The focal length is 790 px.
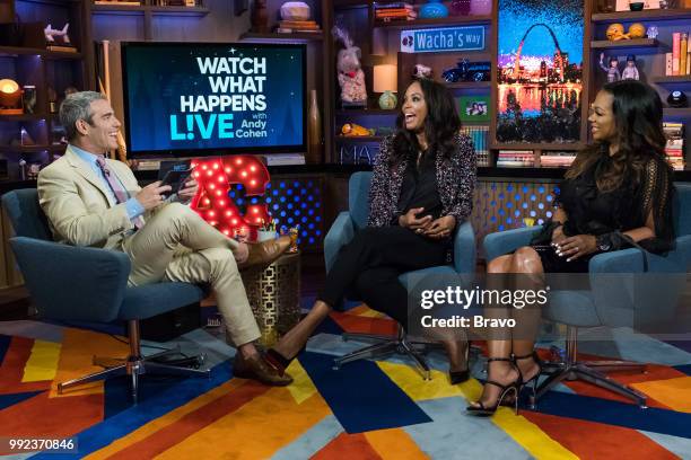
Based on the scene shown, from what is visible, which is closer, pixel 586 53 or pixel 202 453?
pixel 202 453

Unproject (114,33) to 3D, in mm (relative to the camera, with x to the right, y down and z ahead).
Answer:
(-1557, -1329, 5301)

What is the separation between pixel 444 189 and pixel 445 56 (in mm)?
2426

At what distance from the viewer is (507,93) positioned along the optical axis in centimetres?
537

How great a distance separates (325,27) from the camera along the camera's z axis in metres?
5.54

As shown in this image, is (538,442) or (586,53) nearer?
(538,442)

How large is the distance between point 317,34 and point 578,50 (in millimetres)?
1776

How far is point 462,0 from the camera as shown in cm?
546

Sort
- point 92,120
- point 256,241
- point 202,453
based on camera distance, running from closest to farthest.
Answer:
point 202,453, point 92,120, point 256,241

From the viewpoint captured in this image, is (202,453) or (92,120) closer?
(202,453)

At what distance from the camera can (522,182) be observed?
5047 mm

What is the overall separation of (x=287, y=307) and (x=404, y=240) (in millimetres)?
835

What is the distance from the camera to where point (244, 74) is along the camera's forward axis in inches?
195

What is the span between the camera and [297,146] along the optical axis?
207 inches

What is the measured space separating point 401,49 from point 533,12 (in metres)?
1.00

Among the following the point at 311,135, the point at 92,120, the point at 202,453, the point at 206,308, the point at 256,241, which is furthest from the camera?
the point at 311,135

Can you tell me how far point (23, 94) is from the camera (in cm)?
475

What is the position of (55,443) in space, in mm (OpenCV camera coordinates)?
(-987, 729, 2680)

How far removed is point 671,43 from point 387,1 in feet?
6.30

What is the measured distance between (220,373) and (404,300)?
862 millimetres

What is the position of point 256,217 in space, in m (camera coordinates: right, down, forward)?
(-0.56, -0.08, 4.94)

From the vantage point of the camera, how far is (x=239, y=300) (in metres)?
3.21

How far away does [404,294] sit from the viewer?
3.28 meters
